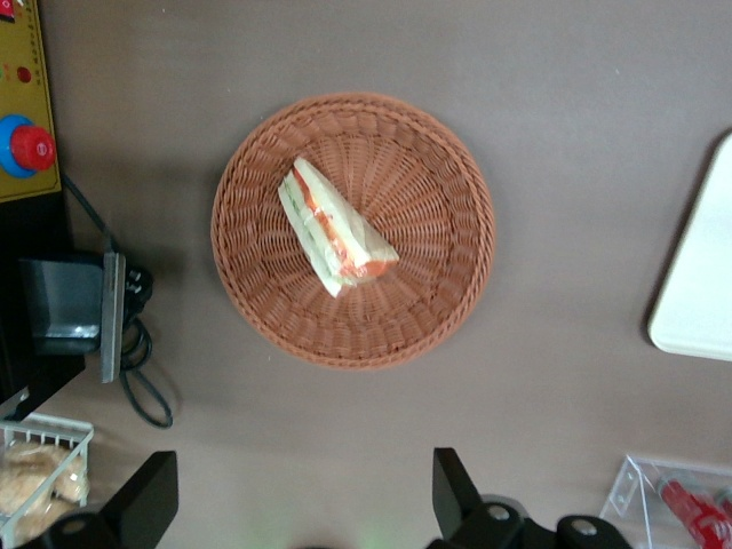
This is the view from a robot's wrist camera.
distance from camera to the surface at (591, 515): 25.3 inches
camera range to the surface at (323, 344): 20.5 inches
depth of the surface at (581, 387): 22.6 inches
